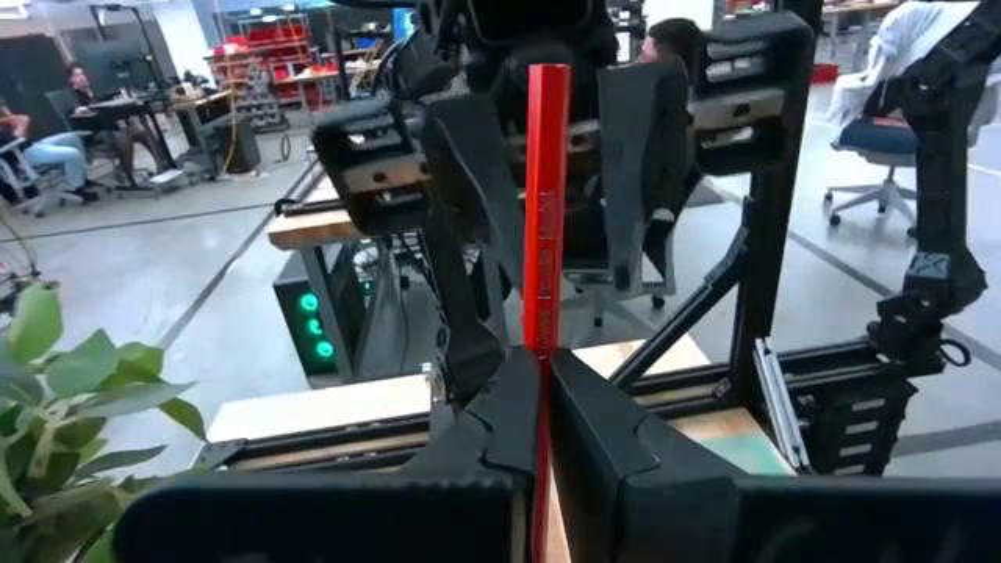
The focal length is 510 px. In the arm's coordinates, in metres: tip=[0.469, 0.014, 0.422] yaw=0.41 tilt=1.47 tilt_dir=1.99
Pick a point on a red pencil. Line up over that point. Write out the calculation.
Red pencil: pixel (545, 204)
Where the gripper would land: (550, 374)
Error right in the picture ≈ 0.003 m
Error up in the picture ≈ 0.003 m
Picture right, in the arm's axes = (cos(yaw), sin(yaw)) = (cos(0.41), sin(0.41)) = (0.917, 0.399)
Picture up, in the arm's axes = (-sin(yaw), cos(yaw)) = (-0.399, 0.917)
Move = error right × picture right + error up × picture up = 0.003 × (0.917, 0.399) + 0.003 × (-0.399, 0.917) = (0.002, 0.004) m
New position = tip + move = (0.469, 0.014) + (0.002, 0.004) = (0.471, 0.018) m
Length of the move = √(0.002² + 0.004²) = 0.004 m
Lined up before the move (within 0.02 m)? 0.004 < 0.02, so yes
